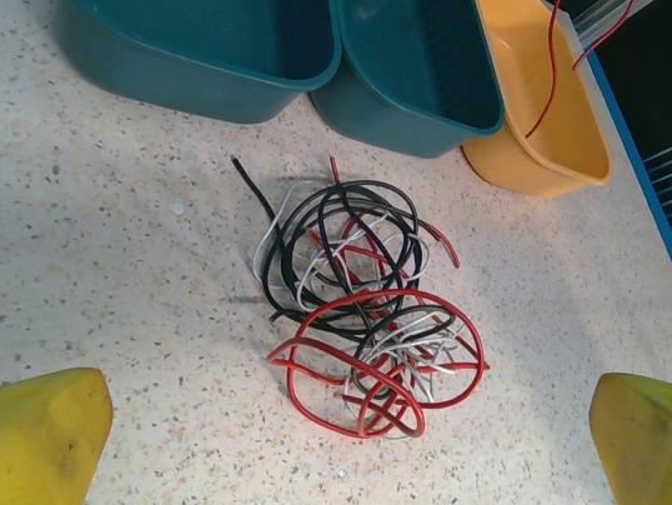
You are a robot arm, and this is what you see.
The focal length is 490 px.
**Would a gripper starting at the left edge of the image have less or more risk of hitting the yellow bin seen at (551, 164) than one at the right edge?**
Less

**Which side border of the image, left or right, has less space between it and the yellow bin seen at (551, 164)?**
Right

